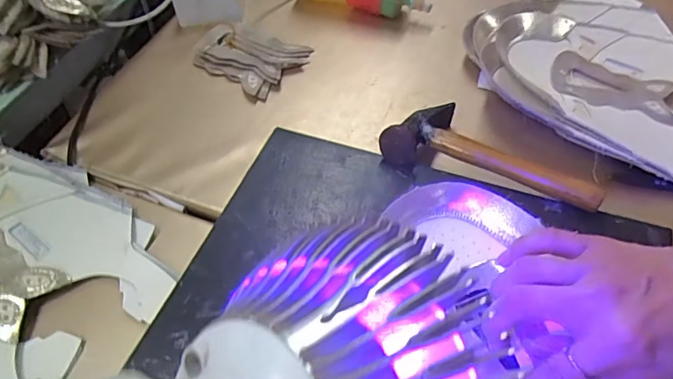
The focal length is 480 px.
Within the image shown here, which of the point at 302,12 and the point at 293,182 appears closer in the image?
the point at 293,182

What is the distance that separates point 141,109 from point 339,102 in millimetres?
185

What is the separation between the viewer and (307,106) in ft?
1.494

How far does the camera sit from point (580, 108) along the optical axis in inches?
16.07

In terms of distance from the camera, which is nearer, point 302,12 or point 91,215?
point 91,215

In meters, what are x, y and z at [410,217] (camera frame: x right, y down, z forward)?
(0.051, 0.019, 0.333)

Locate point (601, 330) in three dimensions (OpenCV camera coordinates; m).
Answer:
(0.132, 0.071, 0.239)

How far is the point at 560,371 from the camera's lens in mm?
251

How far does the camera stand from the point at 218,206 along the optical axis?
0.393m

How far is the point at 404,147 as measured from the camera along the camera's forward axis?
1.209ft

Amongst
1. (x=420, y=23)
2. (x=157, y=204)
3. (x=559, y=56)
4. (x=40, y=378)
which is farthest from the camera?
(x=420, y=23)

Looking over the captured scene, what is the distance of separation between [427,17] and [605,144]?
235mm

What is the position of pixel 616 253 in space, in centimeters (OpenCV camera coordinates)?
(15.7, 3.6, 26.9)

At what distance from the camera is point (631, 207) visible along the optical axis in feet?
1.285

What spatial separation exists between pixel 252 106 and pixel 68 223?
18.5cm

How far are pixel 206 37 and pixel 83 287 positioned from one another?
0.917 ft

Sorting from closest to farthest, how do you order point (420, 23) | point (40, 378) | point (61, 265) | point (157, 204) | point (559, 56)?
point (40, 378) < point (61, 265) < point (157, 204) < point (559, 56) < point (420, 23)

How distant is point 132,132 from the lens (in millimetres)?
433

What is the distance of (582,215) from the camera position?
0.343 metres

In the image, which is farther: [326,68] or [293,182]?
[326,68]

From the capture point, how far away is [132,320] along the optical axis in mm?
339

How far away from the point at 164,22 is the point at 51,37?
0.416 ft

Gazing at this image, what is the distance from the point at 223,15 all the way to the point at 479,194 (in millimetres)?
353
